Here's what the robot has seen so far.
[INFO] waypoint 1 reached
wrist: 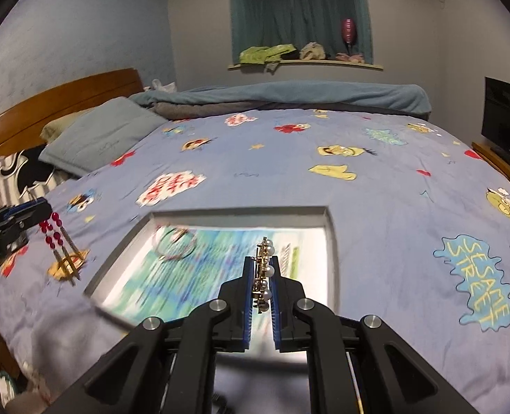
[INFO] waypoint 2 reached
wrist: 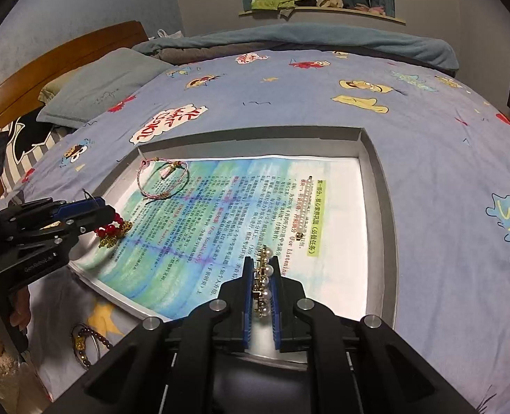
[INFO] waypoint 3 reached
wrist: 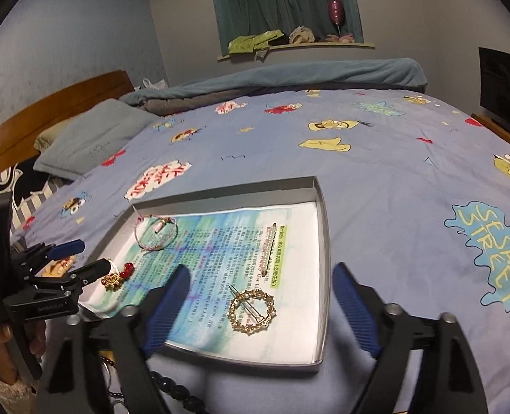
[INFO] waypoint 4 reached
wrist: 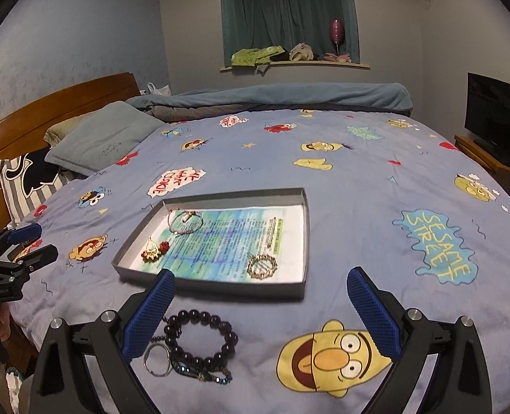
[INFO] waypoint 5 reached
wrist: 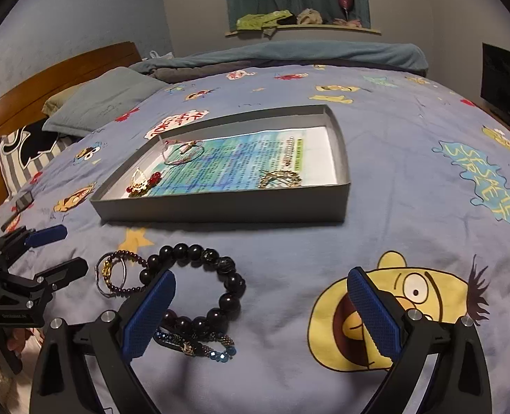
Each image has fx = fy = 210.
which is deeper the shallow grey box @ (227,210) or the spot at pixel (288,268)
The shallow grey box @ (227,210)
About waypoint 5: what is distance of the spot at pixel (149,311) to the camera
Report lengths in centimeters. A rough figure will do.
8 cm
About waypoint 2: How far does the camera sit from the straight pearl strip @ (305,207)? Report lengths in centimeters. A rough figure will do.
17 cm
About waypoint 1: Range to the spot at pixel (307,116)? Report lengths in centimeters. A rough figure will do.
86 cm
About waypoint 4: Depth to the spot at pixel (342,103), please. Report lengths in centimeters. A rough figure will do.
101 cm
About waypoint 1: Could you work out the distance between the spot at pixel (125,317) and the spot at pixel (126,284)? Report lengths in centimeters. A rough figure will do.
6 cm
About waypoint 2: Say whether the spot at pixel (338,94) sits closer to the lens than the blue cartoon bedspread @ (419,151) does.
Nope
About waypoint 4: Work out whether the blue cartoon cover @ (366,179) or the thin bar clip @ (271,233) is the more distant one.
The blue cartoon cover
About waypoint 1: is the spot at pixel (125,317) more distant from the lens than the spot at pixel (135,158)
Nope
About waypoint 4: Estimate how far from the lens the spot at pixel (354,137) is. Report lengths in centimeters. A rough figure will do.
64 cm
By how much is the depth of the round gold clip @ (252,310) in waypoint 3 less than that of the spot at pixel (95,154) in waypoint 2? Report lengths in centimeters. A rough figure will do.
20 cm
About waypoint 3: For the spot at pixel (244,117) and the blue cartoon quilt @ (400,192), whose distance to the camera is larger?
The spot at pixel (244,117)
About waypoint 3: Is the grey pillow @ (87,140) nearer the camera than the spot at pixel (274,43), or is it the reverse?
The grey pillow @ (87,140)
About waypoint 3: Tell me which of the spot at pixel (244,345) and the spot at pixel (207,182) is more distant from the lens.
The spot at pixel (207,182)
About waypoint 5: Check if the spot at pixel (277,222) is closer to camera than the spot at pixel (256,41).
Yep
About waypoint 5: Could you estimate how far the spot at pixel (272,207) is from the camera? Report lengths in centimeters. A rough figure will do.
16 cm
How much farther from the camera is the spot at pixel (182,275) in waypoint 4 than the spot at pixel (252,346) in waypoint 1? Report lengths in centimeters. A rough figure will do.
12 cm
